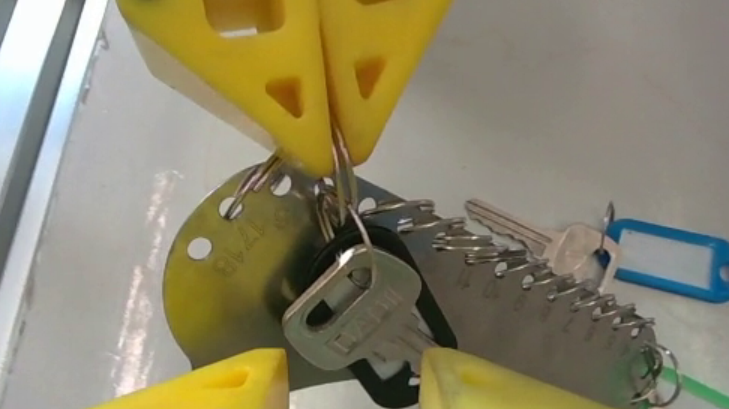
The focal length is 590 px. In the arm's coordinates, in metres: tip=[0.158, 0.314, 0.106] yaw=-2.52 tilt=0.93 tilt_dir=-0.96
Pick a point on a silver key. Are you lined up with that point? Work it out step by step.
Silver key: at (374, 324)
Spot straight below the gripper: (351, 393)
Error right in the image: about 0.004 m
Error up in the image: about 0.011 m
Image right, in the arm's axes = (cos(yaw), sin(yaw)) = (cos(-2.52), sin(-2.52)) = (-0.813, -0.582)
Image up, in the arm's axes = (-sin(yaw), cos(yaw)) = (0.582, -0.813)
Move = error right * image right + error up * image up = 0.004 * (-0.813, -0.582) + 0.011 * (0.582, -0.813) = (0.003, -0.011) m
New position = tip + move = (0.158, 0.314) + (0.003, -0.011) = (0.161, 0.303) m
Distance to move = sqrt(0.003^2 + (-0.011)^2) = 0.011 m
Lined up (within 0.02 m)? 0.011 < 0.02, so yes
